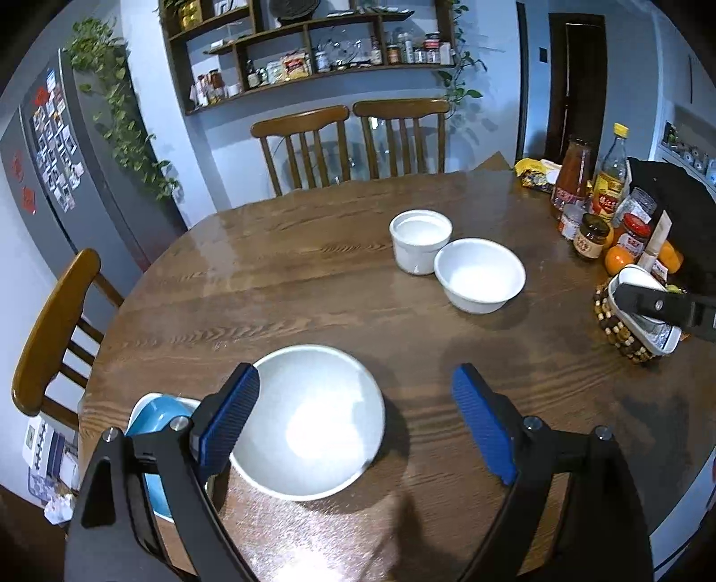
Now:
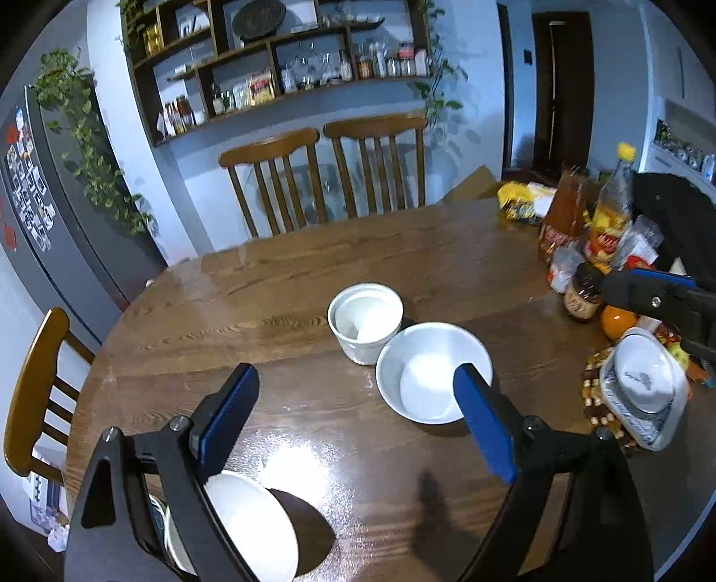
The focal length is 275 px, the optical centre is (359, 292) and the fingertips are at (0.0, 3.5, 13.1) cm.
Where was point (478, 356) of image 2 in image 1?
[512, 267]
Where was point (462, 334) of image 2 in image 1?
[497, 249]
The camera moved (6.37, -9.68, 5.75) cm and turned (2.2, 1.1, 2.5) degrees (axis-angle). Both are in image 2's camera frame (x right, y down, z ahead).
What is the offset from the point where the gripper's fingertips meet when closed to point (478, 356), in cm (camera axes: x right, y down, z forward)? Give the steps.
Same point in image 1: (512, 267)
Lens distortion: too large to triangulate
Estimated depth ≈ 25.3 cm
Right of the camera ≈ 12.0 cm
Down from the camera ≈ 6.4 cm
From the fingertips = (right, down, depth) − fingertips = (12.0, 6.4, 25.3) − (0.0, 3.5, 13.1) = (12.0, 2.9, 12.2) cm
Between the fingers? no
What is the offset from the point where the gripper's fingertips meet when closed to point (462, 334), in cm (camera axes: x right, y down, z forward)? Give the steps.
Same point in image 1: (497, 249)
Lens distortion: too large to triangulate
Estimated depth ≈ 27.0 cm
Right of the camera ≈ 10.7 cm
Down from the camera ≈ 4.3 cm
From the fingertips = (right, down, depth) − fingertips = (10.7, 4.3, 27.0) − (0.0, 3.5, 13.1) = (10.7, 0.8, 13.9) cm
Between the fingers? no
